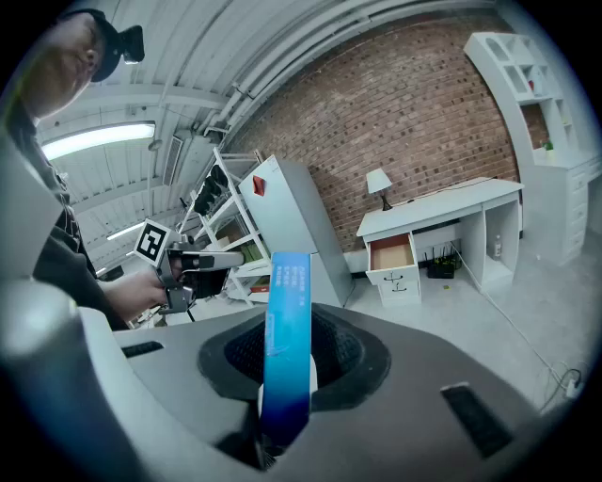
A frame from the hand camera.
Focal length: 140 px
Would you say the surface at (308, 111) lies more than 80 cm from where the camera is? yes
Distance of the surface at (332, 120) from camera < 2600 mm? yes
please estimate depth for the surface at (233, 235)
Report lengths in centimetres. The surface at (233, 235) sits about 265.0 cm away.
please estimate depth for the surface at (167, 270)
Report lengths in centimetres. About 16.9 cm from the camera.
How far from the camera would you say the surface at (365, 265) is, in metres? 1.584 m from the camera.
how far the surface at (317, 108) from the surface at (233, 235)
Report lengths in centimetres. Close to 246.6 cm.
